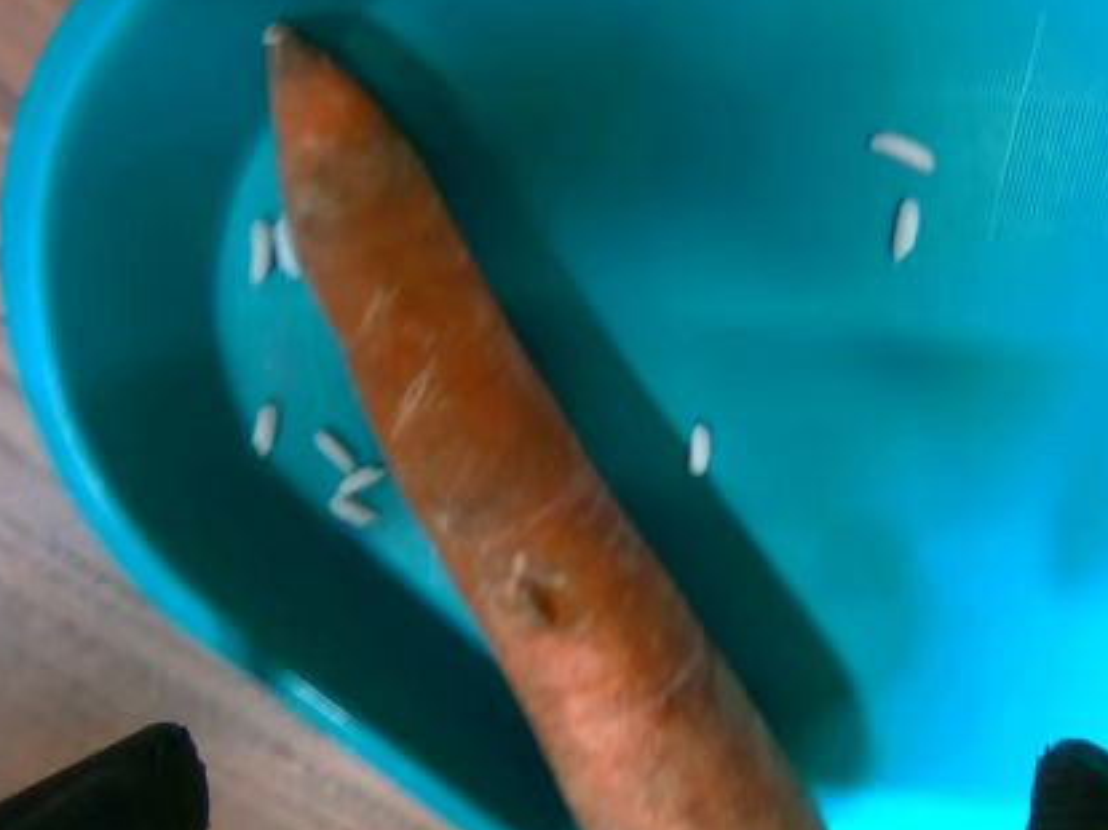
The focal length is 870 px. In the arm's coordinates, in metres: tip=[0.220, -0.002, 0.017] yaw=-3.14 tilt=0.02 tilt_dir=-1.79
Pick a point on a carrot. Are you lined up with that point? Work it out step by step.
Carrot: pixel (686, 799)
Where the gripper would land: (611, 743)
Gap right in the picture ≈ 0.009 m
Gap up in the picture ≈ -0.007 m
Picture right, in the arm's axes = (cos(yaw), sin(yaw)) = (cos(-3.14), sin(-3.14)) = (-1.000, -0.002)
Picture up, in the arm's axes = (-sin(yaw), cos(yaw)) = (0.002, -1.000)
Move = gap right * picture right + gap up * picture up = 0.009 * (-1.000, -0.002) + (-0.007) * (0.002, -1.000) = (-0.009, 0.007) m
Target = tip + move = (0.220, -0.002) + (-0.009, 0.007) = (0.211, 0.005) m
Distance to move = sqrt((-0.009)^2 + 0.007^2) = 0.011 m
Lined up (within 0.02 m)? 0.011 < 0.02, so yes
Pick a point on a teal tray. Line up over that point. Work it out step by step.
Teal tray: pixel (1079, 515)
Where the gripper would land: (611, 743)
Gap right in the picture ≈ 0.061 m
Gap up in the picture ≈ 0.019 m
Picture right, in the arm's axes = (cos(yaw), sin(yaw)) = (cos(-3.14), sin(-3.14)) = (-1.000, -0.002)
Picture up, in the arm's axes = (-sin(yaw), cos(yaw)) = (0.002, -1.000)
Move = gap right * picture right + gap up * picture up = 0.061 * (-1.000, -0.002) + 0.019 * (0.002, -1.000) = (-0.061, -0.019) m
Target = tip + move = (0.220, -0.002) + (-0.061, -0.019) = (0.159, -0.021) m
Distance to move = sqrt((-0.061)^2 + (-0.019)^2) = 0.064 m
Lined up to begin with (within 0.02 m)? 0.064 >= 0.02, so no
